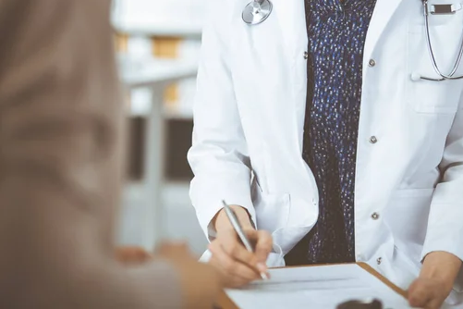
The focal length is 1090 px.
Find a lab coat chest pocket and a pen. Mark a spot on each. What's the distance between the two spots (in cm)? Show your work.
Lab coat chest pocket: pixel (444, 63), depth ≈ 159.5 cm
Pen: pixel (240, 232), depth ≈ 146.5 cm
Difference in the image plane ≈ 37.8 cm
Depth difference = 159.5 − 146.5 = 13.0 cm
Total distance = √(difference in the image plane² + depth difference²) = √(37.8² + 13.0²) = 40.0 cm
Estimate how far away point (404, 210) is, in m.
1.59
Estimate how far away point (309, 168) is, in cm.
161.5
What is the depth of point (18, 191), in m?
0.95
